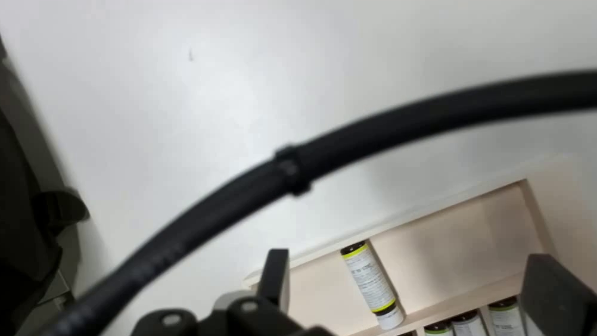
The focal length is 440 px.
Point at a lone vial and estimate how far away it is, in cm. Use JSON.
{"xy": [370, 282], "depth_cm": 36.9}
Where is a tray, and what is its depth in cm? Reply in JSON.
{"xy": [473, 232], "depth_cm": 37.7}
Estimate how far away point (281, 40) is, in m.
0.38
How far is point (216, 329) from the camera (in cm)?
11.3
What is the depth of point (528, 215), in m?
0.37
